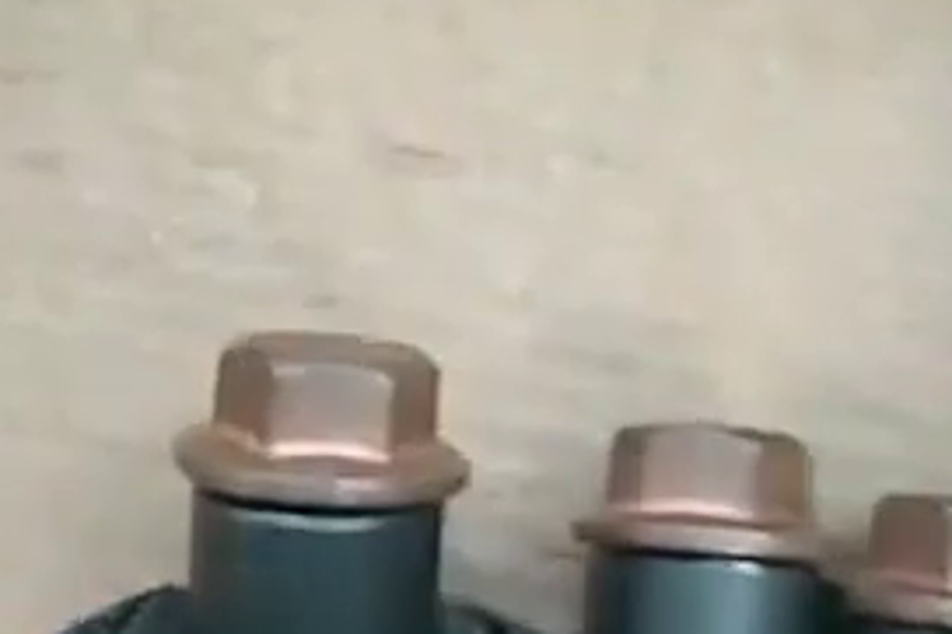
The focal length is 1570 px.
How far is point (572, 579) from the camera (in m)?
0.142
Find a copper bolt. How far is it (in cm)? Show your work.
Location: (726, 492)
Edges: (607, 481), (809, 498)
Span in the image = sqrt((809 - 607)^2 + (498 - 481)^2) = 203 px
True span ≈ 1.5 cm
Distance = focal length * true span / span in the image = 1570 * 1.5 / 203 = 11.6 cm
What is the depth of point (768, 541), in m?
0.115
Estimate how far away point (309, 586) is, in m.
0.110
